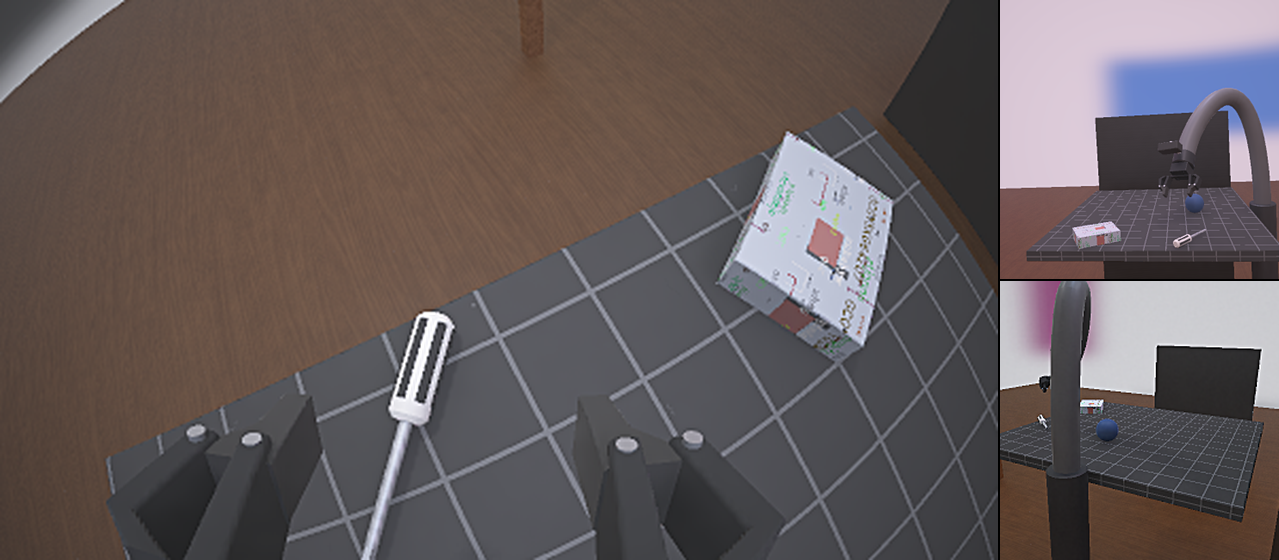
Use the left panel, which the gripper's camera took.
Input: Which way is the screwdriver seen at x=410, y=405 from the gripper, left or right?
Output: left
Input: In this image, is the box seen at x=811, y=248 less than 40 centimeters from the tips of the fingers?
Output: yes
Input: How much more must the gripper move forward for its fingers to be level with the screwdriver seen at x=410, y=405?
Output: ~3.6 inches
